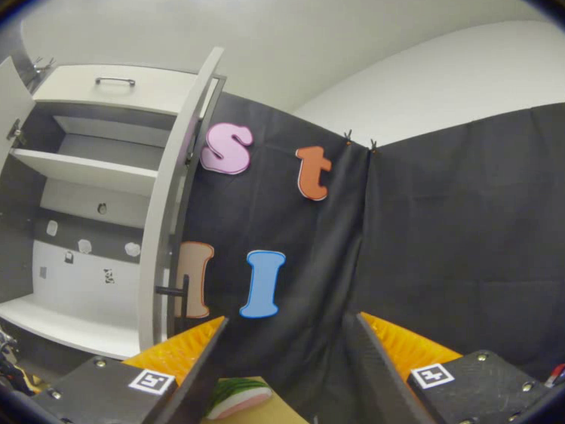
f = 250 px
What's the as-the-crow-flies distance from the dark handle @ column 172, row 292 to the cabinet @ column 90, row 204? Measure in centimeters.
62.2 cm.
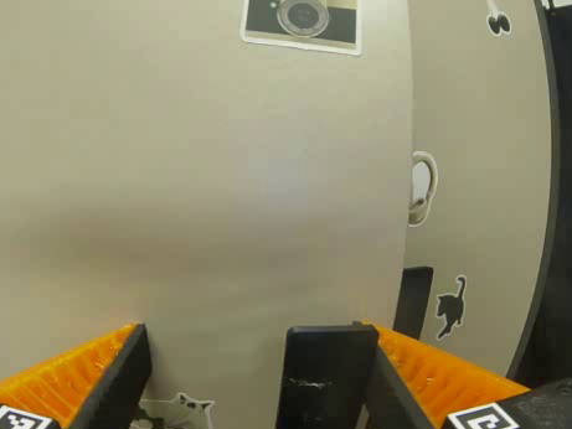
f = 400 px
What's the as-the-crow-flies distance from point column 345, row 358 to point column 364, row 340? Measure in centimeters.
0.9 cm.
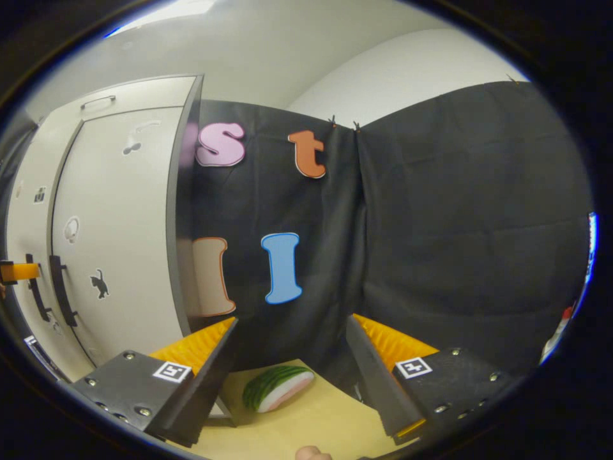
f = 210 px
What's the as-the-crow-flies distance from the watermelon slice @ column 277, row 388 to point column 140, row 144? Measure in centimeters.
78.8 cm.
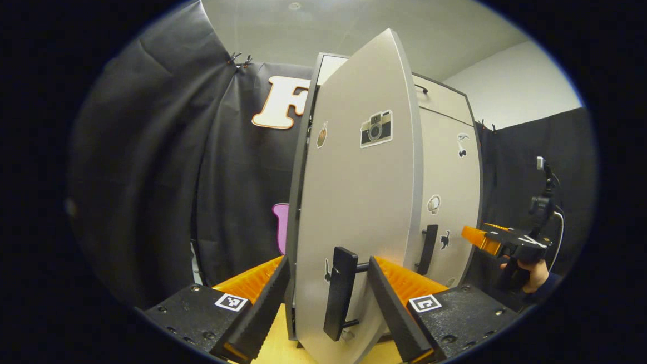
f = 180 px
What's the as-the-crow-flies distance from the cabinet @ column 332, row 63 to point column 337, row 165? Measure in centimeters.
36.4 cm.
